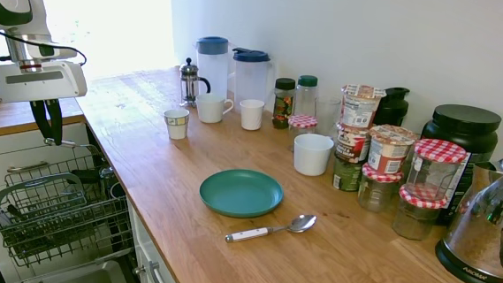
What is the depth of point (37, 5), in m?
0.678
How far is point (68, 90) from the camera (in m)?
0.711
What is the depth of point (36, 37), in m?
0.684
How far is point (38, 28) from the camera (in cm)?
68.6
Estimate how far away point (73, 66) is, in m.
0.703
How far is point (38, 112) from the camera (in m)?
0.754
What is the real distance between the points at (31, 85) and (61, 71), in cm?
8.3
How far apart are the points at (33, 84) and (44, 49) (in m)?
0.086
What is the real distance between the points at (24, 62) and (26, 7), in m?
0.109
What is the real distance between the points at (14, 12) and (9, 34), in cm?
8.1
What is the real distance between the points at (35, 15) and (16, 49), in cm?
7.7
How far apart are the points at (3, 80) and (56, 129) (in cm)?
14.6
